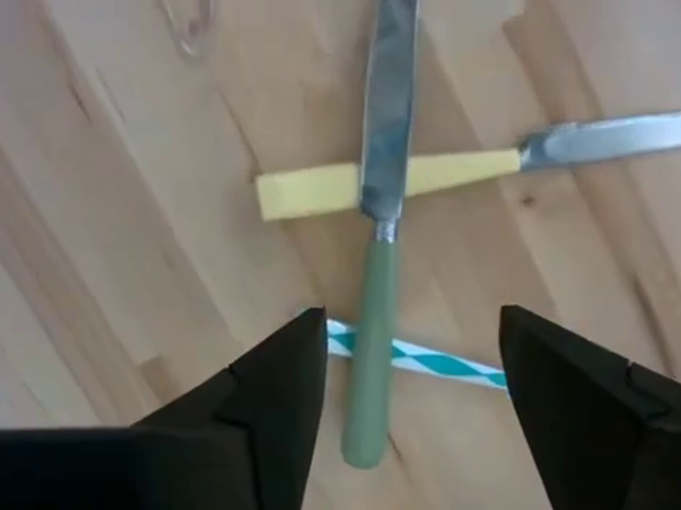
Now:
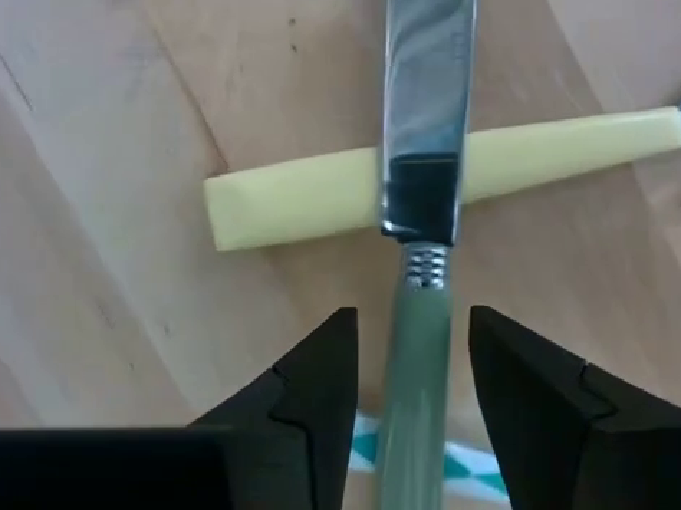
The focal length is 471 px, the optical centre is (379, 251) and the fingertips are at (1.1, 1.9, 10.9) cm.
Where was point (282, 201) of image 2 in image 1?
[304, 191]
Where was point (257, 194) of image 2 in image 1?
[288, 188]
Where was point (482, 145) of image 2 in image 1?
[416, 165]
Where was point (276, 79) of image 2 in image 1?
[292, 117]
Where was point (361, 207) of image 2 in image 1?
[347, 198]
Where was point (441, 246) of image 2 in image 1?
[394, 222]
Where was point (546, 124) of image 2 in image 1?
[449, 154]
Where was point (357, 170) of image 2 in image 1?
[345, 176]
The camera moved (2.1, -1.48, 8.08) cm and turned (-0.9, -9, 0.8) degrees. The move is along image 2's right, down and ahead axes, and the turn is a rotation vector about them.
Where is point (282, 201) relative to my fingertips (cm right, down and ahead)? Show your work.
Match in image 1: (304, 191)
Lens distortion: small
With the camera's turn undone = (304, 191) rotated by (0.9, 9, -0.8) degrees = (378, 185)
Disparity in x = 378 - 282 = 96 px
Pixels from centre = 378 - 379 = -1 px
Depth = (focal length · move right - pixels from centre · move ahead) / disparity = (471 · 2.1 - (-1) · 8.08) / 96 = (989.1 - (-8.08)) / 96 = 997.18 / 96 = 10.4 cm
Right of the camera = (x - centre x) · depth / focal length = (282 - 379) · 10.4 / 471 = -2.1 cm
Down from the camera = (y - centre y) · depth / focal length = (201 - 251) · 10.4 / 471 = -1.1 cm
Offset = (right, down, depth) - fingertips = (-2.1, -1.1, 10.4) - (1.1, 1.9, 10.9) = (-3.2, -3.0, -0.5) cm
Between the fingers? no
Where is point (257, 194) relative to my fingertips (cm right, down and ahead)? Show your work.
Match in image 1: (288, 188)
Lens distortion: small
With the camera's turn undone = (288, 188) rotated by (0.9, 9, -0.8) degrees = (362, 182)
Disparity in x = 362 - 257 = 105 px
Pixels from centre = 362 - 379 = -17 px
Depth = (focal length · move right - pixels from centre · move ahead) / disparity = (471 · 2.1 - (-17) · 8.08) / 105 = (989.1 - (-137.36)) / 105 = 1126.46 / 105 = 10.7 cm
Right of the camera = (x - centre x) · depth / focal length = (257 - 379) · 10.7 / 471 = -2.8 cm
Down from the camera = (y - centre y) · depth / focal length = (194 - 251) · 10.7 / 471 = -1.3 cm
Offset = (right, down, depth) - fingertips = (-2.8, -1.3, 10.7) - (1.1, 1.9, 10.9) = (-3.9, -3.2, -0.2) cm
Between the fingers? no
